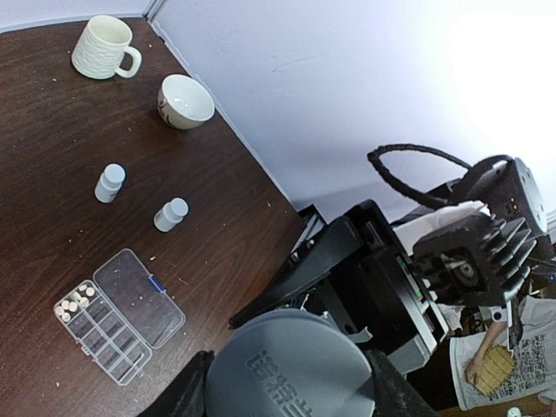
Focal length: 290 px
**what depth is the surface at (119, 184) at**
Approx. 0.347 m.

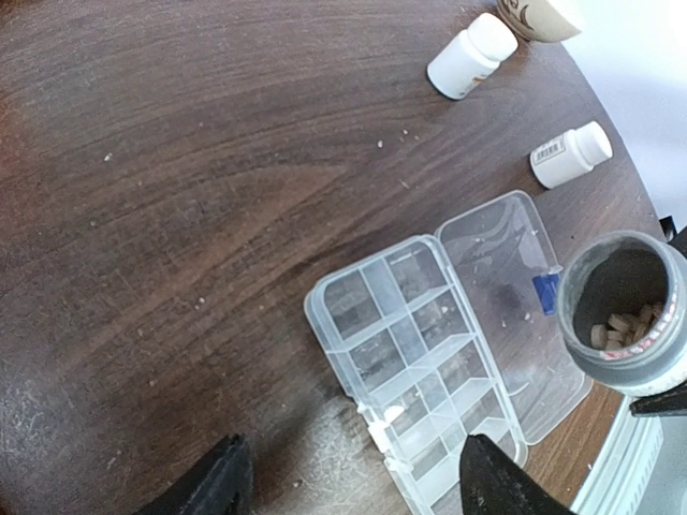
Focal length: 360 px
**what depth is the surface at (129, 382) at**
Approx. 0.105 m.

